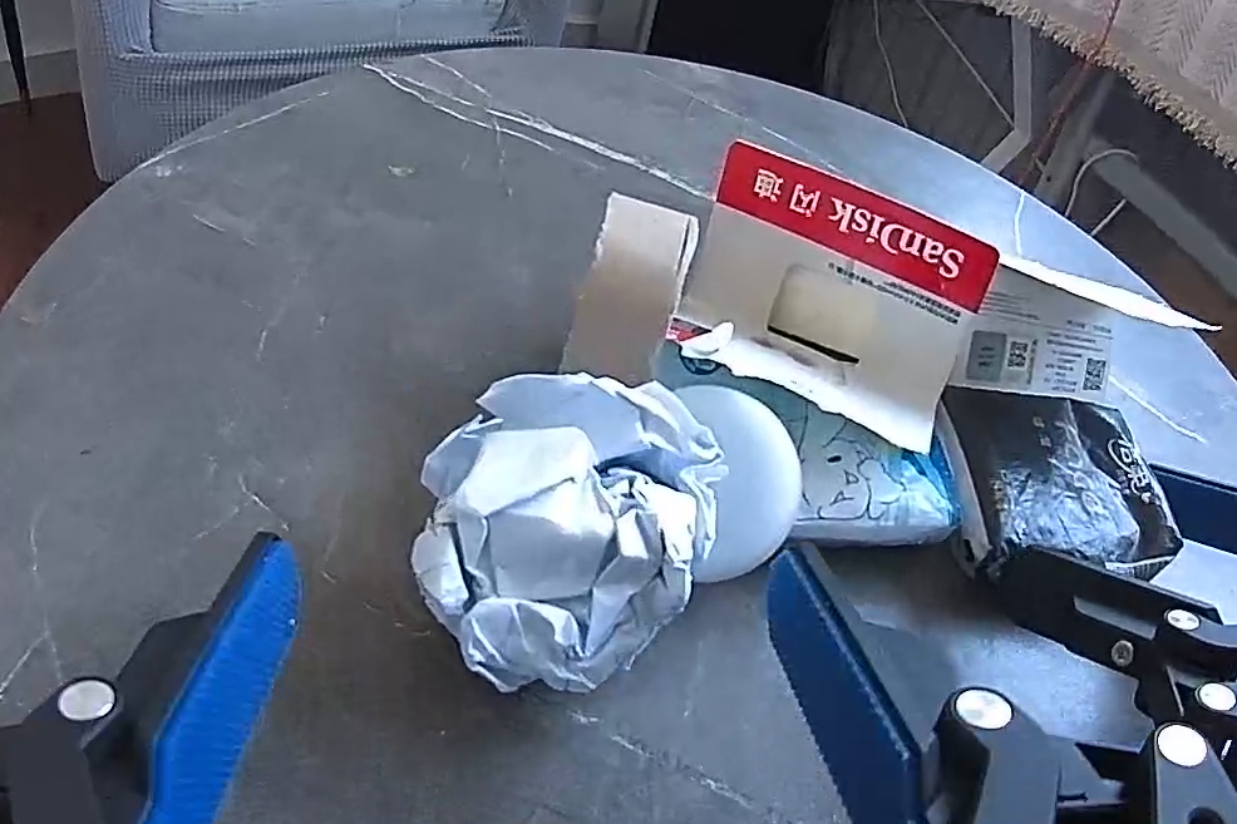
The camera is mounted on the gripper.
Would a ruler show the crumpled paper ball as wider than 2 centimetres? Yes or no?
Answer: yes
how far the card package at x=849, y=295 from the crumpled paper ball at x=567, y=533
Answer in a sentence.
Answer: It comes to 11.4 centimetres.
